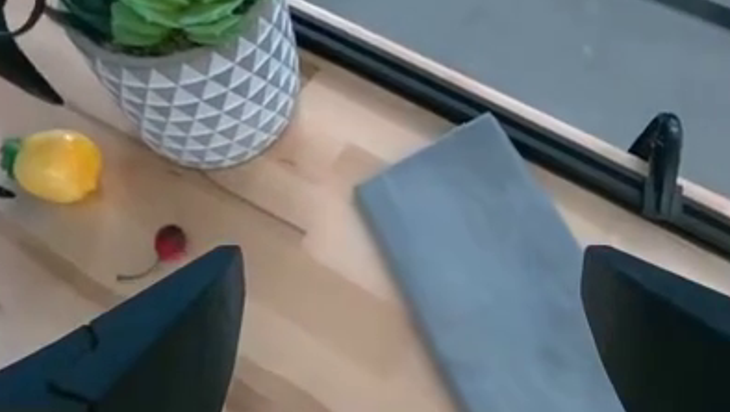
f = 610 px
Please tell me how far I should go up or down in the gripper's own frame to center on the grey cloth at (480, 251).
down by 0.134m
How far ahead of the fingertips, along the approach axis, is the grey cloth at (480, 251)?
0.256m
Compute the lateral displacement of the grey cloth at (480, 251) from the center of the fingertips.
right by 0.058m
